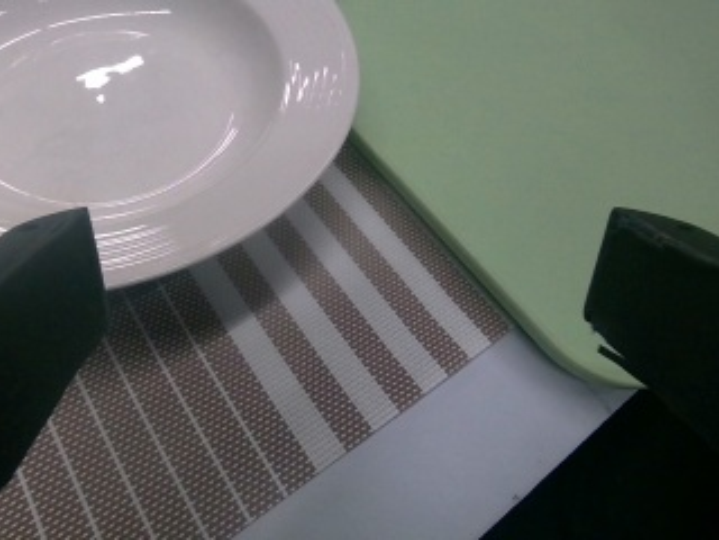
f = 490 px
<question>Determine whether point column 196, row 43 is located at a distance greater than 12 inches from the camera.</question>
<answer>Nope</answer>
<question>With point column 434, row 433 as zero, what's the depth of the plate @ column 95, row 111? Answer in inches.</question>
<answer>About 1.4 inches</answer>
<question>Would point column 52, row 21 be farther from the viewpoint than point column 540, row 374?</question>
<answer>Yep</answer>
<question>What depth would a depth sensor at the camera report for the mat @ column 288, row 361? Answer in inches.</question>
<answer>About 6.7 inches</answer>
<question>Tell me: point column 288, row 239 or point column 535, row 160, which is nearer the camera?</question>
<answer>Point column 288, row 239</answer>
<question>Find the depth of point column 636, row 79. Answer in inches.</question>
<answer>About 10.8 inches</answer>
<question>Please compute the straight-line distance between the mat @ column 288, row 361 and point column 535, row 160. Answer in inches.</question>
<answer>About 5.9 inches</answer>
